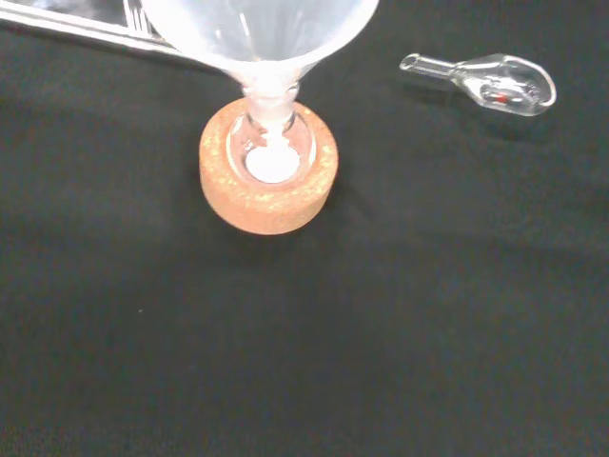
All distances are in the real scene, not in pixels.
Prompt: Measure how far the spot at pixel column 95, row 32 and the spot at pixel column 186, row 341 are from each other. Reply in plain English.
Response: Measured in 3D, the distance from the spot at pixel column 95, row 32 to the spot at pixel column 186, row 341 is 8.3 in.

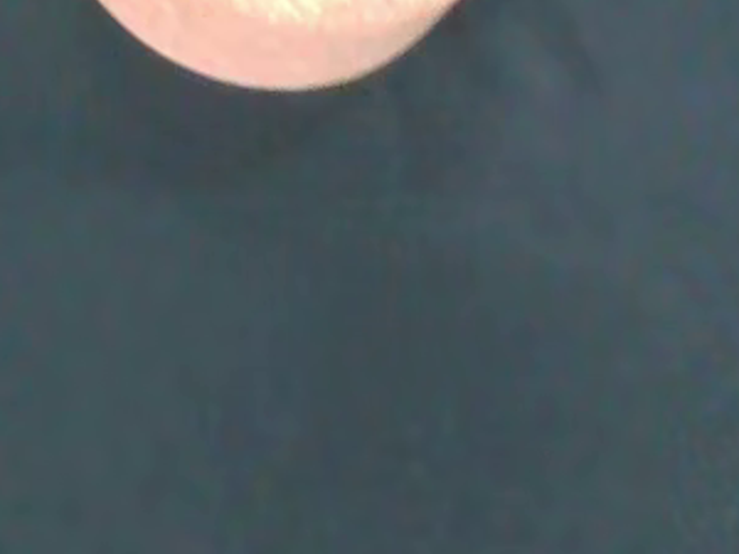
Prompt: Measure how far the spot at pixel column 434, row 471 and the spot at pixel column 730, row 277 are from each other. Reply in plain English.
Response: Measured in 3D, the distance from the spot at pixel column 434, row 471 to the spot at pixel column 730, row 277 is 2.8 in.

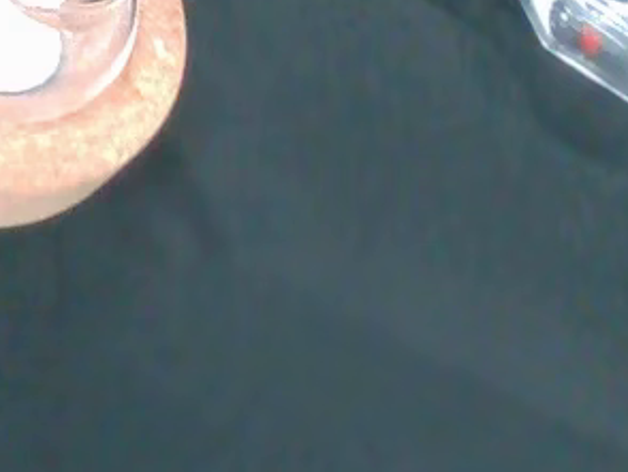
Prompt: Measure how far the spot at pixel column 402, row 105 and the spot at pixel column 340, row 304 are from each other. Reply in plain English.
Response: Measured in 3D, the distance from the spot at pixel column 402, row 105 to the spot at pixel column 340, row 304 is 2.3 in.

